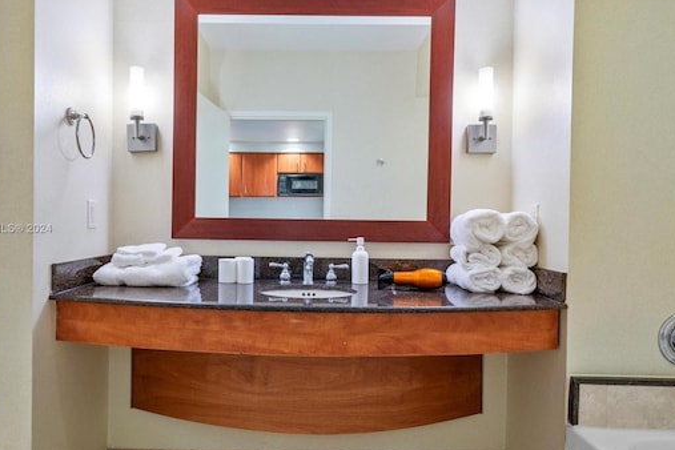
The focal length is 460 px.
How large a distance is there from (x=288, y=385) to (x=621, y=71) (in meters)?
1.76

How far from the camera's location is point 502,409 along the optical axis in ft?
7.05

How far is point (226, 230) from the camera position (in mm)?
2085

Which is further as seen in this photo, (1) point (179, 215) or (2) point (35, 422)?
(1) point (179, 215)

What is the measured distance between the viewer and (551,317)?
5.47 feet

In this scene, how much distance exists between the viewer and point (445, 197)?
6.99ft

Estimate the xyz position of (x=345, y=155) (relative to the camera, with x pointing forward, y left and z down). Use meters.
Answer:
(2.11, -0.03, -0.32)

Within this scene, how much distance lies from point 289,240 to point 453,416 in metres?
1.08

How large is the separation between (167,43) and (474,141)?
147 cm

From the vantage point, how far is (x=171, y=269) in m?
1.79

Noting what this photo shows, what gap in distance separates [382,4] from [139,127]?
4.05 ft

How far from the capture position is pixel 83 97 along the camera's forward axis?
1785 millimetres

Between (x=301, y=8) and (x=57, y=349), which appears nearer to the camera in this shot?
(x=57, y=349)

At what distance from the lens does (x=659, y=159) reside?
1659 millimetres

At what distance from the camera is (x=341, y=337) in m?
1.51

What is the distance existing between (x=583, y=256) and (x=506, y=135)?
2.38 ft

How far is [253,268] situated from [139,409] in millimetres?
846

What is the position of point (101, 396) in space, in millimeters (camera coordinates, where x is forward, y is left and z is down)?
(1982, 1058, 767)

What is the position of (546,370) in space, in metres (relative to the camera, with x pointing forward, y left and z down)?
(1.80, -0.79, 0.56)

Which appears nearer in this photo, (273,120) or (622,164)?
(622,164)

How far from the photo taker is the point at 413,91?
2138mm
